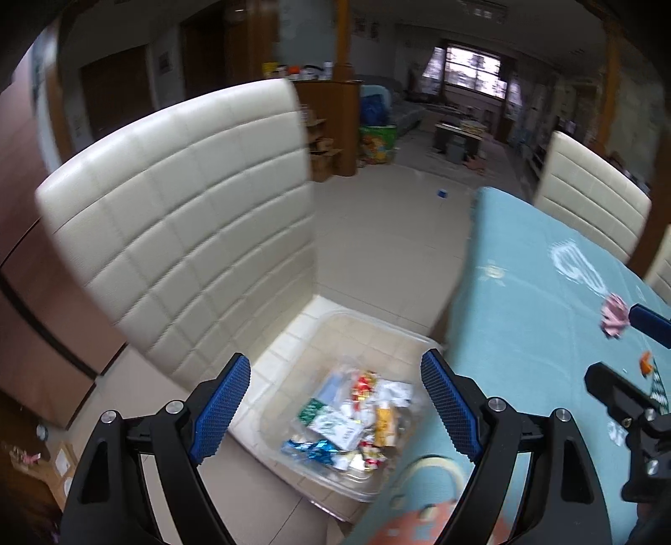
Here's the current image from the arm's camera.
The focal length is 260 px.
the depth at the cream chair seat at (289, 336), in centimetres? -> 58.7 centimetres
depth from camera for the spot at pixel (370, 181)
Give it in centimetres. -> 208.7 centimetres
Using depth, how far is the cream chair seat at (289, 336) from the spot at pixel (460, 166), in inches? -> 115.9 inches
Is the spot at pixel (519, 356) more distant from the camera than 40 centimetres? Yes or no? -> no
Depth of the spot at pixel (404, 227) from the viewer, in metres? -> 1.645 metres
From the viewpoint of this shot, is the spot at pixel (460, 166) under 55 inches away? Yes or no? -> no
